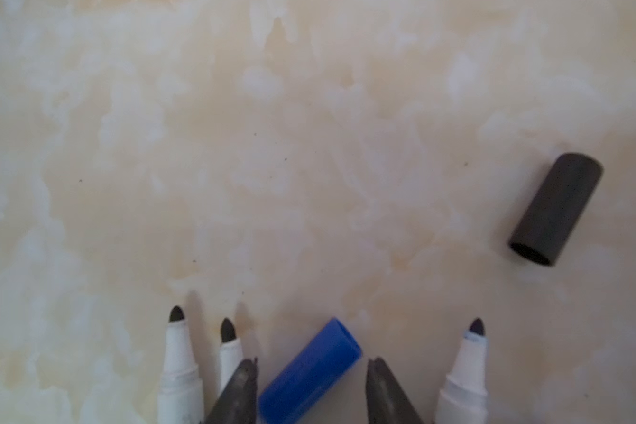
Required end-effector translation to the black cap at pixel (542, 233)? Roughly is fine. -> 3 in right, 1 in up and 1 in forward to get there.
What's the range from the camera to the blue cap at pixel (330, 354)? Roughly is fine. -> It's 4 in away.
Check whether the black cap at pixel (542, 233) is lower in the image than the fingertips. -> No.
